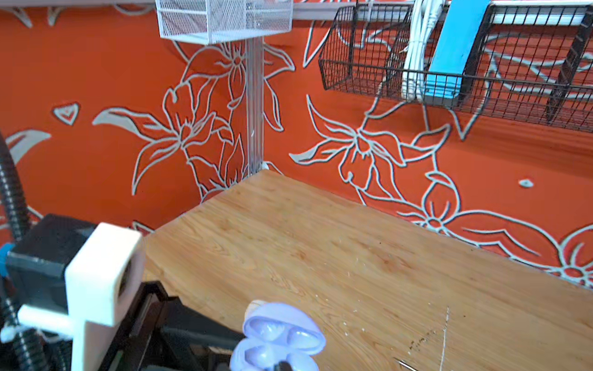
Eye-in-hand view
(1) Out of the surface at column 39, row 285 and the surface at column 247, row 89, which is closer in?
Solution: the surface at column 39, row 285
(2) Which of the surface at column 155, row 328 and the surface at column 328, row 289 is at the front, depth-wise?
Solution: the surface at column 155, row 328
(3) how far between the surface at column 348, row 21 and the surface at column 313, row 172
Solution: 34.9 centimeters
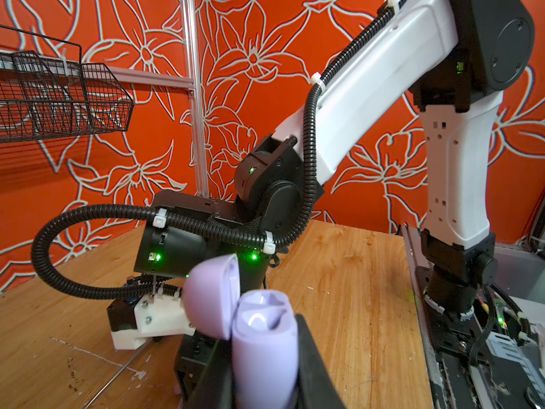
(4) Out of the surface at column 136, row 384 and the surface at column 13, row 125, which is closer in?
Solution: the surface at column 136, row 384
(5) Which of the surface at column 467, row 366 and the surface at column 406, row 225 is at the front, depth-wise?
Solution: the surface at column 467, row 366
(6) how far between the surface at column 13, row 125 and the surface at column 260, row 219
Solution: 54.8 centimeters
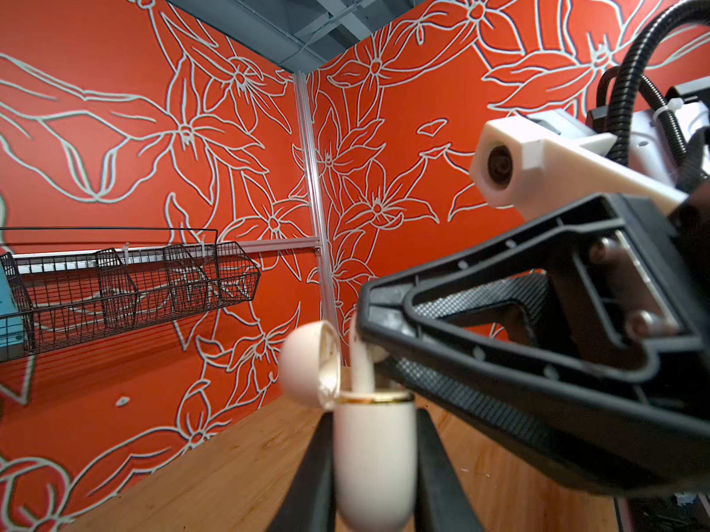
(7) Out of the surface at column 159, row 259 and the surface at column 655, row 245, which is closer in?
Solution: the surface at column 655, row 245
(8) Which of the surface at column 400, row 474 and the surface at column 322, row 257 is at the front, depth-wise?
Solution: the surface at column 400, row 474
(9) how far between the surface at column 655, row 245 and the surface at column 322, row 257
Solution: 99.6 centimeters
